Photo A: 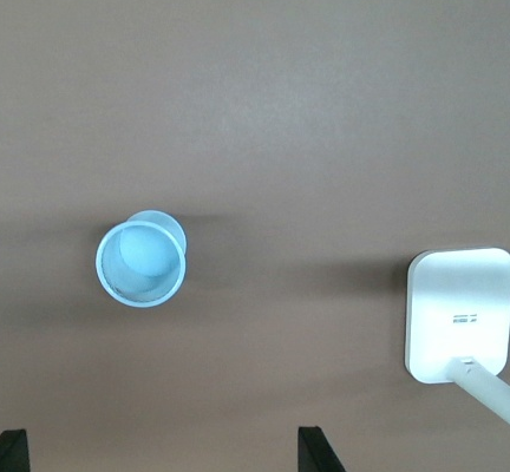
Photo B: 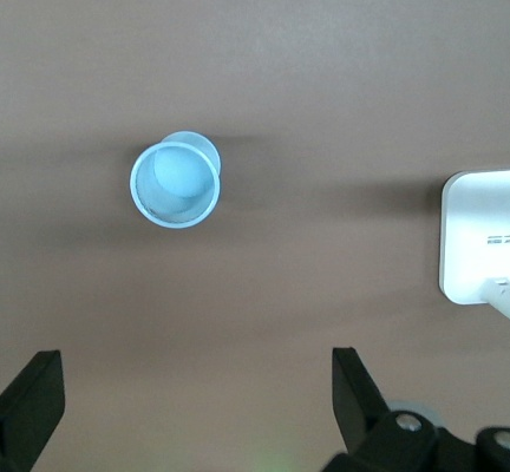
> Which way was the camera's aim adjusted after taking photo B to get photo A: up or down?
up
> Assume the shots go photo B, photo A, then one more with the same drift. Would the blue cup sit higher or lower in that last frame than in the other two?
lower
